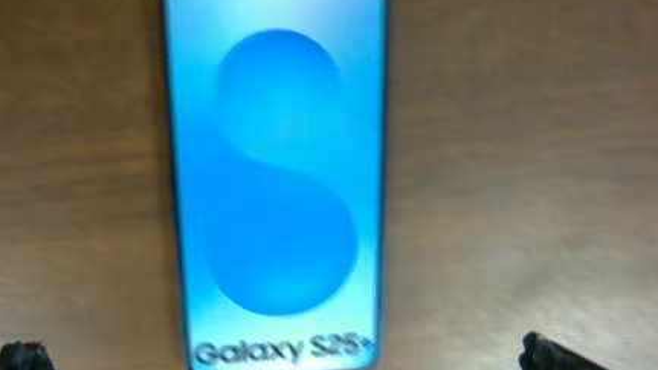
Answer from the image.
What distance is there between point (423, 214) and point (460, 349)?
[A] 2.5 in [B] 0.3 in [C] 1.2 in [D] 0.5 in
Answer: [A] 2.5 in
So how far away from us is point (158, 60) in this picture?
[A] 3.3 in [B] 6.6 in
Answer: [B] 6.6 in
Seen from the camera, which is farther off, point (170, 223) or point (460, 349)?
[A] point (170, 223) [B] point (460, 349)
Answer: [B] point (460, 349)
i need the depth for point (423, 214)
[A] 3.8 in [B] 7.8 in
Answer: [B] 7.8 in
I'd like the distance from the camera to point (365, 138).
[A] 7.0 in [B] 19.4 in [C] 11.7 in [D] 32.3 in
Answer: [A] 7.0 in
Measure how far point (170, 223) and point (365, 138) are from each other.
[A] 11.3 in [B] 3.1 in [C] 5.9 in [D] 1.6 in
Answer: [B] 3.1 in
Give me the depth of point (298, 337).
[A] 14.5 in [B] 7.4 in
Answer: [B] 7.4 in
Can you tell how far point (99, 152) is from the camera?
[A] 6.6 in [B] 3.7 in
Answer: [A] 6.6 in
